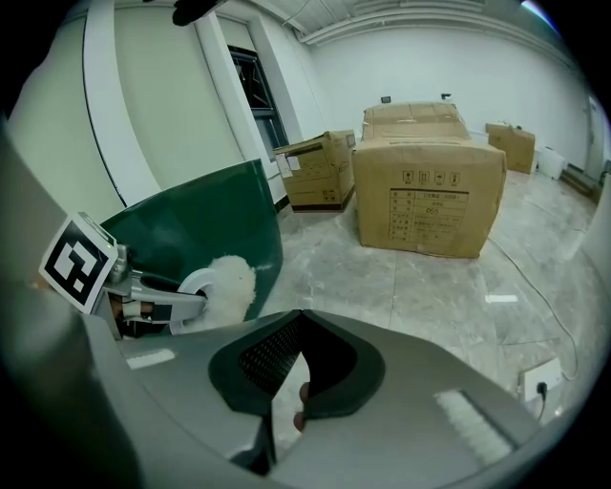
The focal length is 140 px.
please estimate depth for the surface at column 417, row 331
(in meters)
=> around 0.322 meters
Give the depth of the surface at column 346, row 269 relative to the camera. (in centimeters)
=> around 60.1 centimeters
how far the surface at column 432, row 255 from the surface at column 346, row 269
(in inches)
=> around 15.3 inches
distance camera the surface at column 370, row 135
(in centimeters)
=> around 58.2 centimeters
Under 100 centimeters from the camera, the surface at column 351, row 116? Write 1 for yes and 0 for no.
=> 0
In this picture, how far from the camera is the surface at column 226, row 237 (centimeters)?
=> around 36.6 centimeters
